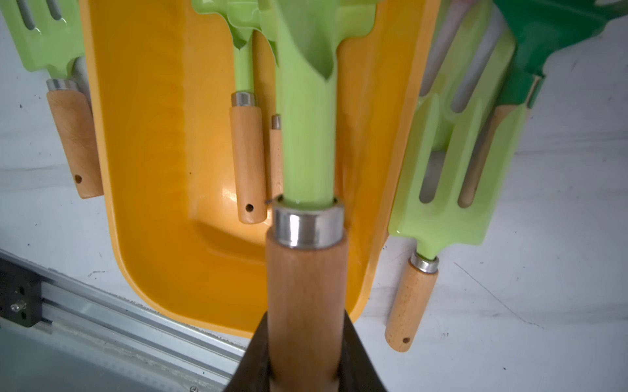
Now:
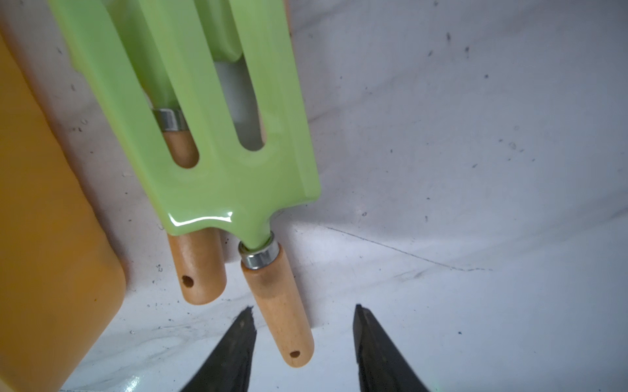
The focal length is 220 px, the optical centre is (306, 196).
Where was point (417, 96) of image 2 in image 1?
[542, 209]
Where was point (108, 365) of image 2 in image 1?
hidden
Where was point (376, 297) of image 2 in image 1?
[460, 321]
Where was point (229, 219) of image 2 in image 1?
[428, 239]
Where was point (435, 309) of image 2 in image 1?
[495, 344]
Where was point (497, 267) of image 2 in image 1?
[547, 327]
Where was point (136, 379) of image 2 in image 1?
hidden
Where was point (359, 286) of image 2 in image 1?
[453, 309]
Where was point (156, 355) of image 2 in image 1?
hidden
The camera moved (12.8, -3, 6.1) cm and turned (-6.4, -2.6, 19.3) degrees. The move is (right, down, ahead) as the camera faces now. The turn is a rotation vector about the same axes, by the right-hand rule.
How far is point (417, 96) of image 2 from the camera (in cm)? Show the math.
Same point in image 1: (542, 209)
Lens distortion: small, but non-square pixels can throw off triangulation
Depth by eye ≈ 9.3 cm
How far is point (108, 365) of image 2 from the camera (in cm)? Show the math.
Same point in image 1: hidden, so can't triangulate
Depth by eye ≈ 17.6 cm
